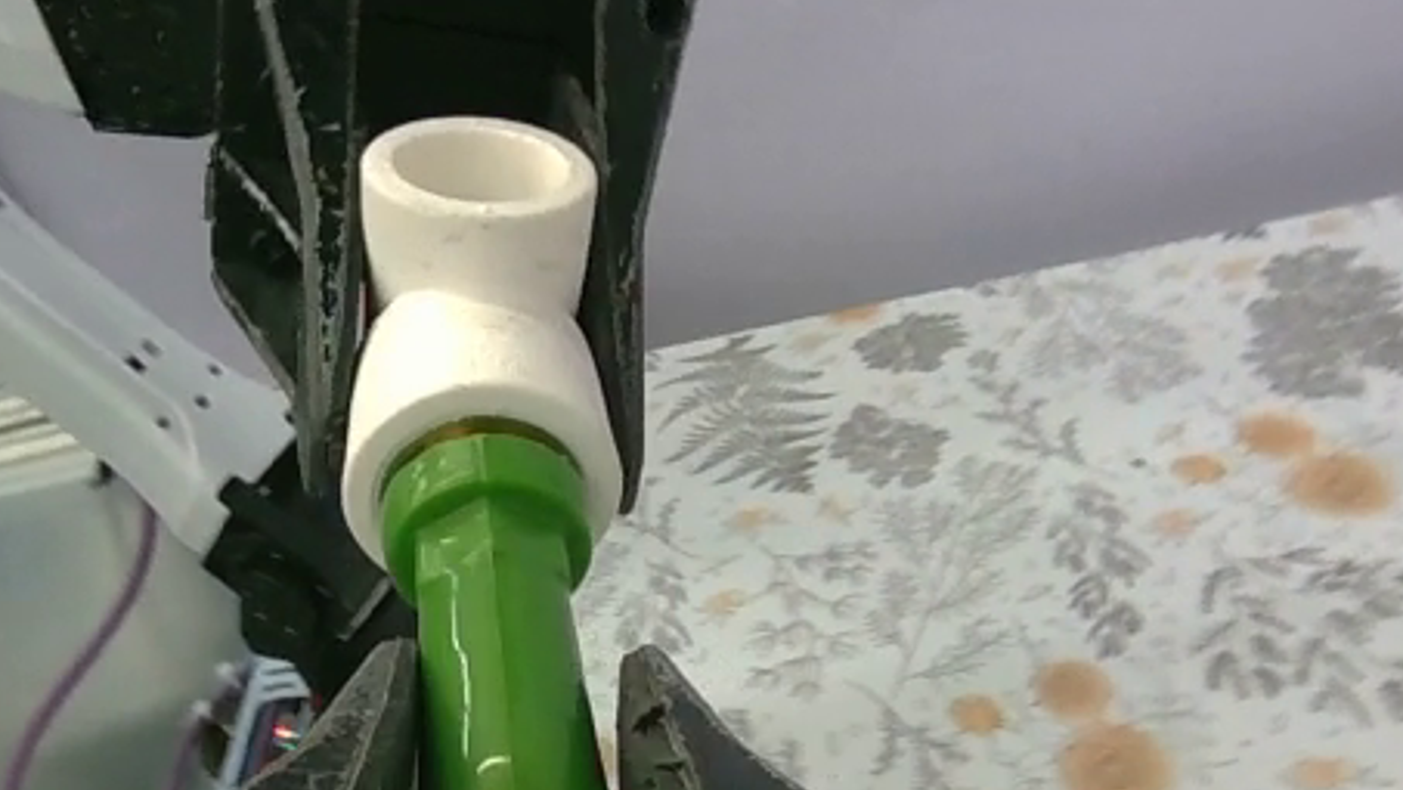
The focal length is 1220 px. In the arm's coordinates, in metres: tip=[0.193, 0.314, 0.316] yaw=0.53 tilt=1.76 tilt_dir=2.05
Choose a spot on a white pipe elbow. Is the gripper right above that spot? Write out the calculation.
White pipe elbow: pixel (466, 240)
Going straight down, the gripper lands: below the image
Gap right in the image ≈ 0.001 m
Gap up in the image ≈ 0.047 m
Image right, in the arm's axes = (cos(yaw), sin(yaw)) = (cos(0.53), sin(0.53)) = (0.863, 0.506)
Image up, in the arm's axes = (-sin(yaw), cos(yaw)) = (-0.506, 0.863)
Move = gap right × image right + gap up × image up = 0.001 × (0.863, 0.506) + 0.047 × (-0.506, 0.863) = (-0.023, 0.041) m
Goal = tip + move = (0.193, 0.314) + (-0.023, 0.041) = (0.170, 0.355) m
Length of the move = √((-0.023)² + 0.041²) = 0.047 m
Lined up (within 0.02 m)? 0.047 ≥ 0.02, so no
